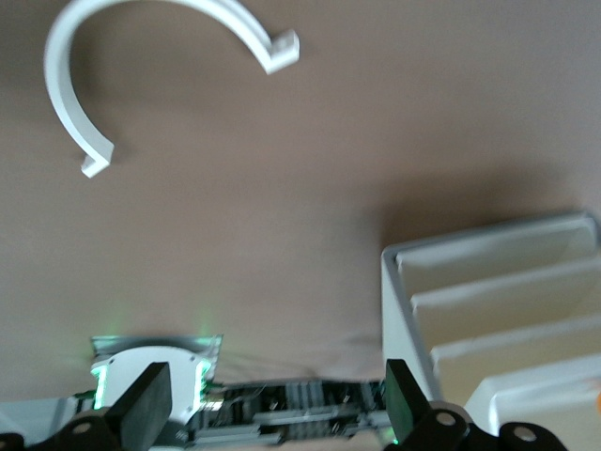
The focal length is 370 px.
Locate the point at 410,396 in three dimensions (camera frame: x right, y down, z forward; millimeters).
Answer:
(35, 54, 117)

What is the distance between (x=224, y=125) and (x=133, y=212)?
0.139 metres

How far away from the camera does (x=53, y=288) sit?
1.438 ft

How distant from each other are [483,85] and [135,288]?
446mm

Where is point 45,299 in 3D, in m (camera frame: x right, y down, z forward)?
(-0.324, 0.087, 0.452)

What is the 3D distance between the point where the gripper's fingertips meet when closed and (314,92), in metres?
0.217

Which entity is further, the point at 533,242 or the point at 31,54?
the point at 533,242

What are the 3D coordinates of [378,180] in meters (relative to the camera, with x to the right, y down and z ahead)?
(0.079, -0.051, 0.380)

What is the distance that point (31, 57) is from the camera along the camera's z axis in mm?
245

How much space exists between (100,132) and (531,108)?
382 mm

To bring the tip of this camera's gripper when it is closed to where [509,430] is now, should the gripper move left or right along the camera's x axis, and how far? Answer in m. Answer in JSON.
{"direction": "right", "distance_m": 0.066}

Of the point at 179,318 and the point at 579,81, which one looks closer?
the point at 579,81

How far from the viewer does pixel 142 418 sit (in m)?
0.123

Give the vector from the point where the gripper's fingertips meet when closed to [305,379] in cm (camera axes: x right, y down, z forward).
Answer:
(1.5, 27.8, 66.2)

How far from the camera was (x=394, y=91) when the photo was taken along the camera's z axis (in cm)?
30.4

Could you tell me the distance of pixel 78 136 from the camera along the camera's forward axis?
26.6 cm

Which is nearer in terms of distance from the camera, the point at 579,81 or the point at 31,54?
the point at 31,54

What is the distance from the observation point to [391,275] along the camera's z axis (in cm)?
45.3

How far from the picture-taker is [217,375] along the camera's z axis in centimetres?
73.1

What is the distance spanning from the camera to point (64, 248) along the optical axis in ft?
1.274

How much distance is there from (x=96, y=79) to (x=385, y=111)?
0.750ft

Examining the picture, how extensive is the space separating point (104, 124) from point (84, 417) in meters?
0.247

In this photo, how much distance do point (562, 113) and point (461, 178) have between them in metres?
0.107

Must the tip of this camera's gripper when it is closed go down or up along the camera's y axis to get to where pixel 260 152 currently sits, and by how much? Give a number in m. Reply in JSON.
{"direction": "up", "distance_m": 0.132}

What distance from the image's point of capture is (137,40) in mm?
246

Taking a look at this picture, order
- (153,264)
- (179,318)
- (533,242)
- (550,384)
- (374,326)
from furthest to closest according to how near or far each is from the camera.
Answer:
(374,326) → (179,318) → (533,242) → (153,264) → (550,384)

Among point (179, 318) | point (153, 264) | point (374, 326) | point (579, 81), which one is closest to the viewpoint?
point (579, 81)
